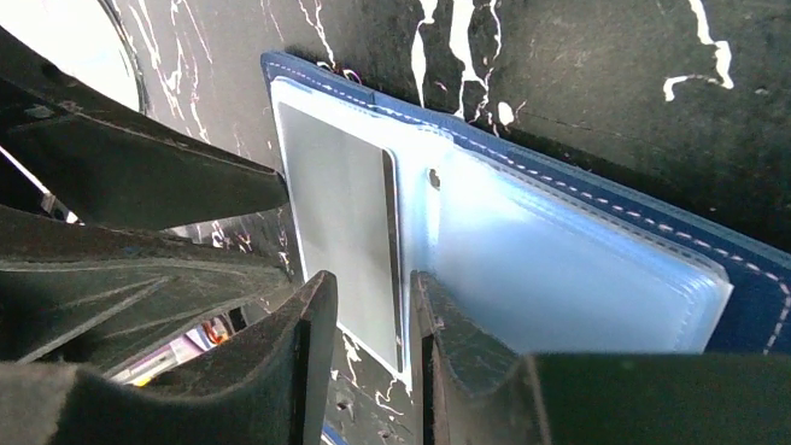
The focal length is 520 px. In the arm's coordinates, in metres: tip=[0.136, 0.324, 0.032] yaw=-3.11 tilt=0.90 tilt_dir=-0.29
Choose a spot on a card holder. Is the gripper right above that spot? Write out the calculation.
Card holder: pixel (578, 265)
Spot straight below the gripper: (398, 265)
Gap right in the image ≈ 0.053 m
Gap up in the image ≈ 0.034 m
Image right, in the arm's axes = (cos(yaw), sin(yaw)) = (cos(-3.11), sin(-3.11)) = (-1.000, -0.032)
Image up, in the arm's axes = (-sin(yaw), cos(yaw)) = (0.032, -1.000)
Move = gap right × image right + gap up × image up = 0.053 × (-1.000, -0.032) + 0.034 × (0.032, -1.000) = (-0.052, -0.036) m
Target = tip + move = (0.136, 0.324) + (-0.052, -0.036) = (0.084, 0.288) m
Length of the move = √((-0.052)² + (-0.036)²) = 0.063 m
Lined up (within 0.02 m)? 0.063 ≥ 0.02, so no
